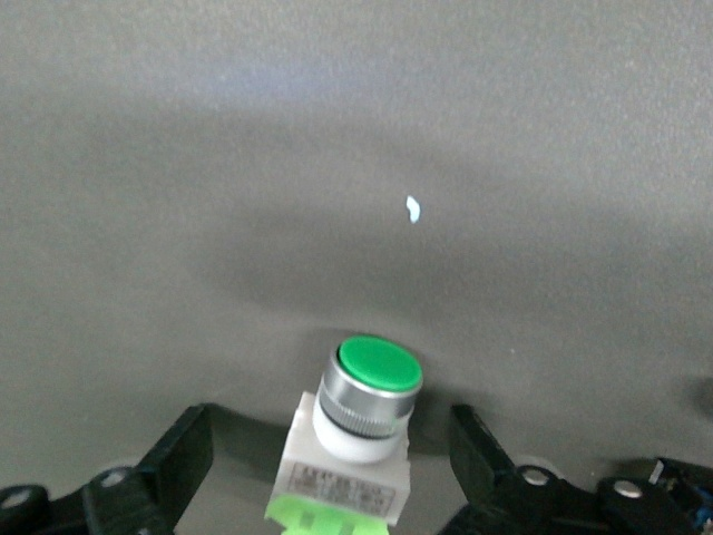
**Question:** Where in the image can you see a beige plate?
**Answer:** This photo doesn't show any beige plate.

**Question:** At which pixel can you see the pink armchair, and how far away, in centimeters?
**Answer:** I'd need a view that shows the pink armchair, and this one doesn't.

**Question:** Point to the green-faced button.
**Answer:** x=353, y=437

